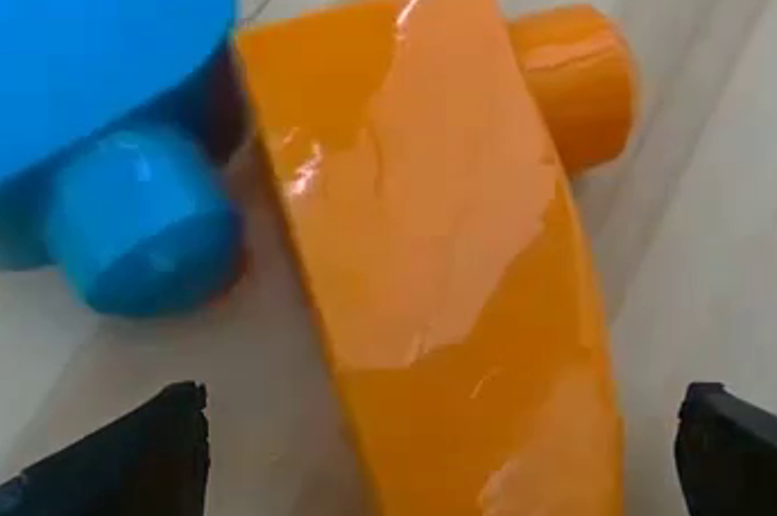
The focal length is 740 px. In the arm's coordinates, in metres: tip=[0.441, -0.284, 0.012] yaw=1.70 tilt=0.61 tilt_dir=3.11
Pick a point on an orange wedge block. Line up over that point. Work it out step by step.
Orange wedge block: pixel (447, 317)
Where the gripper would land: (448, 415)
Gap right in the picture ≈ -0.004 m
Gap up in the picture ≈ 0.011 m
Picture right, in the arm's axes = (cos(yaw), sin(yaw)) = (cos(1.70), sin(1.70)) = (-0.129, 0.992)
Picture up, in the arm's axes = (-sin(yaw), cos(yaw)) = (-0.992, -0.129)
Move = gap right * picture right + gap up * picture up = -0.004 * (-0.129, 0.992) + 0.011 * (-0.992, -0.129) = (-0.010, -0.005) m
Goal = tip + move = (0.441, -0.284) + (-0.010, -0.005) = (0.431, -0.289) m
Distance to move = sqrt((-0.010)^2 + (-0.005)^2) = 0.011 m
Lined up before moving (within 0.02 m)? 0.011 < 0.02, so yes
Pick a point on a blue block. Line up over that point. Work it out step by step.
Blue block: pixel (21, 75)
Where the gripper would land: (448, 415)
Gap right in the picture ≈ -0.060 m
Gap up in the picture ≈ 0.043 m
Picture right, in the arm's axes = (cos(yaw), sin(yaw)) = (cos(1.70), sin(1.70)) = (-0.129, 0.992)
Picture up, in the arm's axes = (-sin(yaw), cos(yaw)) = (-0.992, -0.129)
Move = gap right * picture right + gap up * picture up = -0.060 * (-0.129, 0.992) + 0.043 * (-0.992, -0.129) = (-0.035, -0.065) m
Goal = tip + move = (0.441, -0.284) + (-0.035, -0.065) = (0.406, -0.349) m
Distance to move = sqrt((-0.035)^2 + (-0.065)^2) = 0.074 m
Lined up before moving (within 0.02 m)? 0.074 >= 0.02, so no
